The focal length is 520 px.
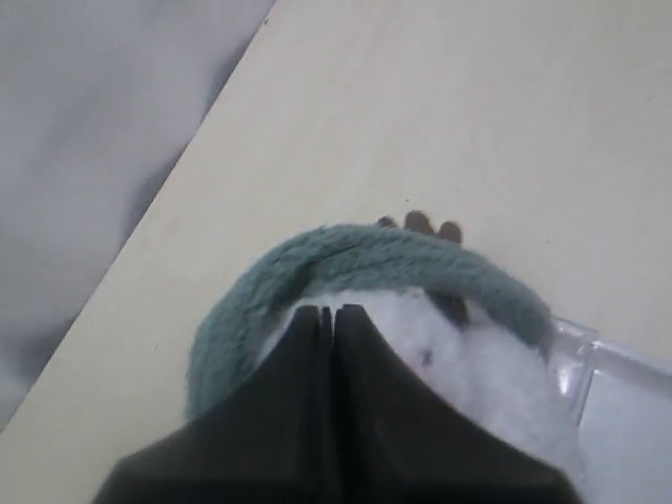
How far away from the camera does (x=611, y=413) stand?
29.8 centimetres

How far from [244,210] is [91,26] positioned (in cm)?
21.5

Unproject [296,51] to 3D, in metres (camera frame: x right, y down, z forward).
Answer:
(-0.042, -0.197, 0.579)

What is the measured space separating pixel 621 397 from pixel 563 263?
0.295 ft

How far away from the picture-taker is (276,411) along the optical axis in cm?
7.2

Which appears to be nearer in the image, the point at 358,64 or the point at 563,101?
the point at 563,101

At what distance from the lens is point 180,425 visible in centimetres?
40.0

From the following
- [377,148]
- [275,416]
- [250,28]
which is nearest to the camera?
[275,416]

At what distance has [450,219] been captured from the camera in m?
0.40

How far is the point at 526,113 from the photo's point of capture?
0.42 metres

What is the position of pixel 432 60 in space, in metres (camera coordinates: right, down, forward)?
(0.092, -0.159, 0.489)

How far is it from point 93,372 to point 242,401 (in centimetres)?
44.9

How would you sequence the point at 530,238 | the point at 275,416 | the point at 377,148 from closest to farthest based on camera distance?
the point at 275,416 → the point at 530,238 → the point at 377,148

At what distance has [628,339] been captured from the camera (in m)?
0.31

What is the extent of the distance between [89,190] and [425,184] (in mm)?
319

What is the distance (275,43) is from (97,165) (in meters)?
0.24

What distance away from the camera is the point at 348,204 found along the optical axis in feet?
1.46

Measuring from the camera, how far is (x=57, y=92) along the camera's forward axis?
0.46 meters

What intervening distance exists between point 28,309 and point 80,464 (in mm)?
149

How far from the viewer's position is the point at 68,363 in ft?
1.58

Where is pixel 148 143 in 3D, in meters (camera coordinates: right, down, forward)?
(-0.194, -0.089, 0.544)

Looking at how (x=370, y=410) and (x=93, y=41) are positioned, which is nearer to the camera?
(x=370, y=410)
